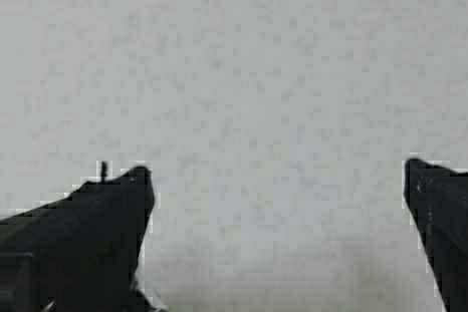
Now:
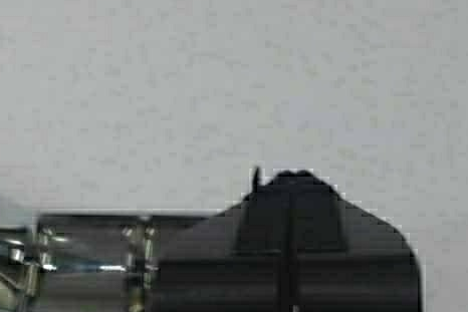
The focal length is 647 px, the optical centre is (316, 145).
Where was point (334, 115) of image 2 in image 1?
[201, 141]
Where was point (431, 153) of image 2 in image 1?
[298, 164]
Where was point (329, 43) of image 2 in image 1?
[191, 72]
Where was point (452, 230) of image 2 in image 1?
[324, 236]
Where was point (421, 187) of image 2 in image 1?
[290, 198]
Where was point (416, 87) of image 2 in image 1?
[278, 103]
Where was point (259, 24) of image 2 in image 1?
[121, 63]
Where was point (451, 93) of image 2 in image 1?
[312, 104]
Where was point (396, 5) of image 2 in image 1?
[253, 27]
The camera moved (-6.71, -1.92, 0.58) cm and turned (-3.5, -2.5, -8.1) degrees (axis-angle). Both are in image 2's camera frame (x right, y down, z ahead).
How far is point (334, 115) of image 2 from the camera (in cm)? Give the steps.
Same point in image 1: (201, 141)
Lens distortion: small
With the camera's turn undone = (201, 141) rotated by (3.5, 2.5, 8.1) degrees = (234, 88)
Parallax in x = 234 - 334 = -100 px
Pixels from centre = 234 - 316 = -82 px
Depth = (focal length * move right - pixels from centre * move ahead) / parallax = (647 * (-6.71) - (-82) * 0.58) / (-100) = (-4341.37 - (-47.56)) / (-100) = -4293.81 / (-100) = 42.9 cm
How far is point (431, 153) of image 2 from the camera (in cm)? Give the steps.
Same point in image 1: (298, 164)
Lens distortion: small
With the camera's turn undone = (298, 164) rotated by (3.5, 2.5, 8.1) degrees = (326, 124)
Parallax in x = 326 - 431 = -105 px
Pixels from centre = 326 - 316 = 10 px
Depth = (focal length * move right - pixels from centre * move ahead) / parallax = (647 * (-6.71) - 10 * 0.58) / (-105) = (-4341.37 - 5.8) / (-105) = -4347.17 / (-105) = 41.4 cm
